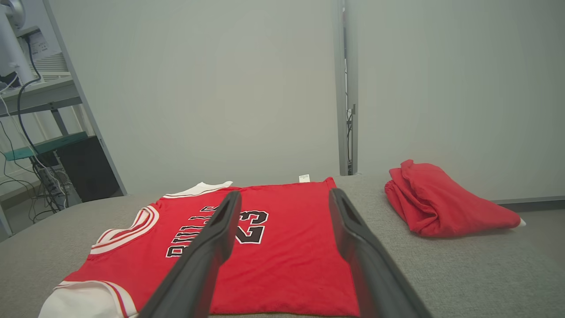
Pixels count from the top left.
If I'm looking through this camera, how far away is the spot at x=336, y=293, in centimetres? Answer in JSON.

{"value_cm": 23.9}

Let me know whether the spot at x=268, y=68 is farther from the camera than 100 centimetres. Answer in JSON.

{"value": false}

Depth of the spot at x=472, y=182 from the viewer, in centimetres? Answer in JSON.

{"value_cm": 80.4}

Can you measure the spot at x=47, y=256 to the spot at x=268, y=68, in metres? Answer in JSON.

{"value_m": 0.721}

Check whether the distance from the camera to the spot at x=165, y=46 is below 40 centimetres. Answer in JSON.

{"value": false}

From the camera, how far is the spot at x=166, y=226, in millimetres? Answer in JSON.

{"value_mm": 399}

